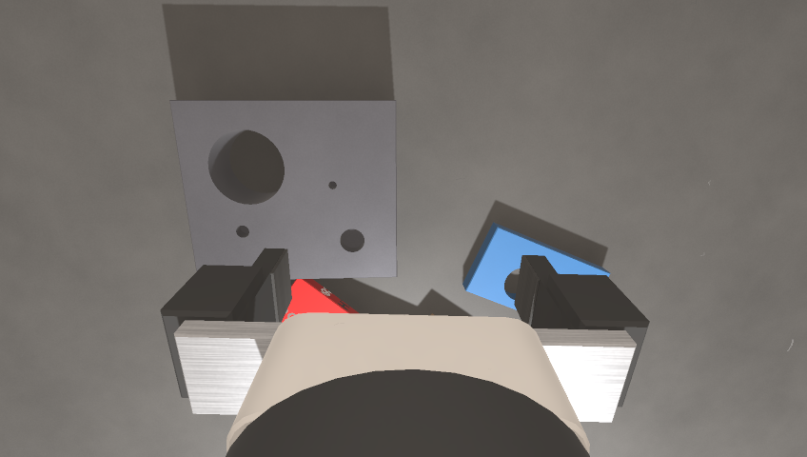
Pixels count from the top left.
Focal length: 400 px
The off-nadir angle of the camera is 17°.
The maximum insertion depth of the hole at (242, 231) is 0.007 m.
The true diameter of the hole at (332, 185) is 0.004 m.
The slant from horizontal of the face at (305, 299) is 10°.
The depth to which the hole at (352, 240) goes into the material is 0.008 m.
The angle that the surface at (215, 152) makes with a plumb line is 0°.
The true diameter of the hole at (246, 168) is 0.038 m.
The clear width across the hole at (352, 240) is 0.013 m.
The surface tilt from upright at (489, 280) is 90°.
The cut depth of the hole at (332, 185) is 0.007 m.
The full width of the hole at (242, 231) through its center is 0.007 m.
